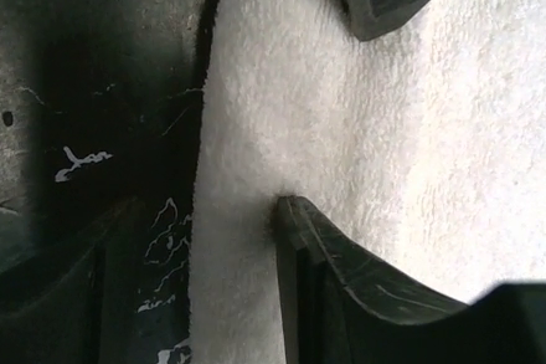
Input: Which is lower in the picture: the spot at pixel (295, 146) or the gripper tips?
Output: the gripper tips
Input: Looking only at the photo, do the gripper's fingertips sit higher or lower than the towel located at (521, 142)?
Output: lower
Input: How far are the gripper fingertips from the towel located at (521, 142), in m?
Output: around 0.095 m
